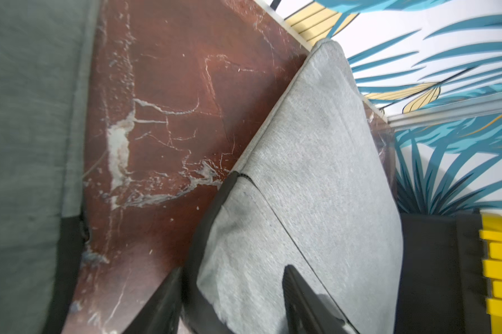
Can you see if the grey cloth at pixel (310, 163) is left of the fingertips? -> nope
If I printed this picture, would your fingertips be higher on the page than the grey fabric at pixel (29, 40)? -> nope
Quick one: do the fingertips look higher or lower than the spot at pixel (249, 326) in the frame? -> higher
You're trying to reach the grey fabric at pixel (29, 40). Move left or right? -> left
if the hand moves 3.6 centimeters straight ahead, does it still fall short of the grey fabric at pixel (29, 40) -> nope
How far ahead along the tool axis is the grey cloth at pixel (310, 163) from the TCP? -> 8.9 centimeters
